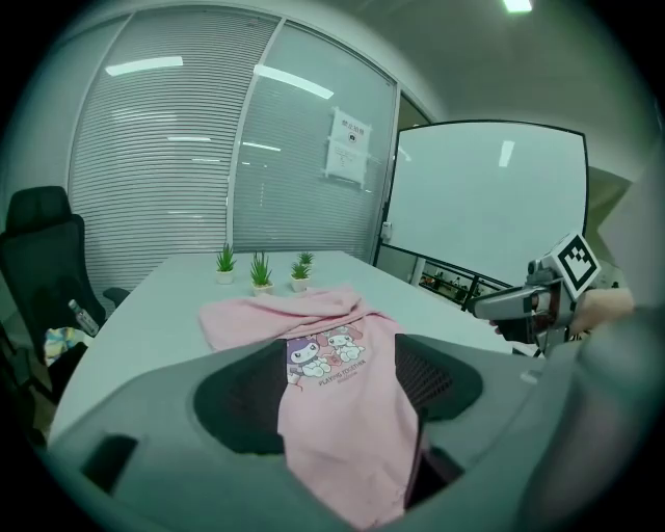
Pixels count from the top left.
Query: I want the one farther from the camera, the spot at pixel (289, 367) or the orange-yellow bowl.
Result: The camera can't see the orange-yellow bowl from here.
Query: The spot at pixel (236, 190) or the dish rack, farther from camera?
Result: I don't see any dish rack in this image.
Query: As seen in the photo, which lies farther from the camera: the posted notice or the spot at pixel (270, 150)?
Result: The posted notice sits farther back.
